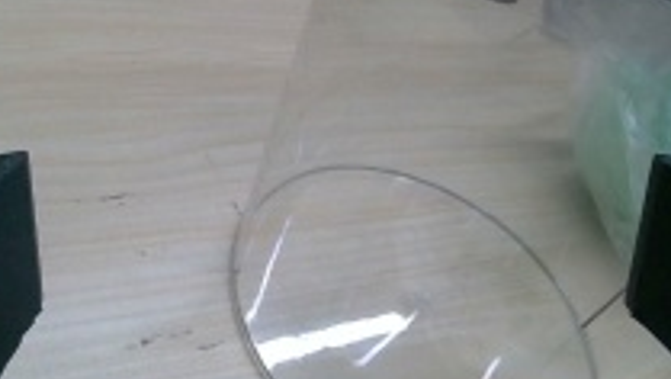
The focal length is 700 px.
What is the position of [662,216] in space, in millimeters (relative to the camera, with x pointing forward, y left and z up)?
(99, -44, -4)

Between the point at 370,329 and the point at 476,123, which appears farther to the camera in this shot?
the point at 370,329

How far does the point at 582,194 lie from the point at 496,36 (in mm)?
34

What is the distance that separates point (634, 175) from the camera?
12.2cm

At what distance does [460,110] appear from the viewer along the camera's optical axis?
5.14 inches

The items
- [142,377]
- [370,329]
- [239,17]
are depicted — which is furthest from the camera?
[239,17]

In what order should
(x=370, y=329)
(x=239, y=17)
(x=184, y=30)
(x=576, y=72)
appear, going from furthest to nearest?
(x=239, y=17)
(x=184, y=30)
(x=370, y=329)
(x=576, y=72)

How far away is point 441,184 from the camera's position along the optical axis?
14.2 cm

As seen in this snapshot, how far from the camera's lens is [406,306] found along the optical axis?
166 millimetres

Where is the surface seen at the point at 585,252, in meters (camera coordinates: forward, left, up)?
(0.138, -0.047, -0.012)

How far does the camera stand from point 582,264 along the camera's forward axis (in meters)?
0.140

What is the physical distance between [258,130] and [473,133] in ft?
0.585

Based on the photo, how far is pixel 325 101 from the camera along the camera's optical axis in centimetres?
15.4

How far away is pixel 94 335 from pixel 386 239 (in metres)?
0.100

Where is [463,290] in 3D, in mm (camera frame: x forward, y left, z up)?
(156, -27, -22)

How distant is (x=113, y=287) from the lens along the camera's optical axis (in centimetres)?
21.8

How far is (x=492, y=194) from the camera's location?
0.451ft

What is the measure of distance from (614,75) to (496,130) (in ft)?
0.075

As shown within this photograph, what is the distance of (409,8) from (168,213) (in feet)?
0.481

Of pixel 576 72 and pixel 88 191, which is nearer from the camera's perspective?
pixel 576 72

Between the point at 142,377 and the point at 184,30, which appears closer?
the point at 142,377

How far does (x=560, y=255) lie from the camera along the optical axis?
0.141 m
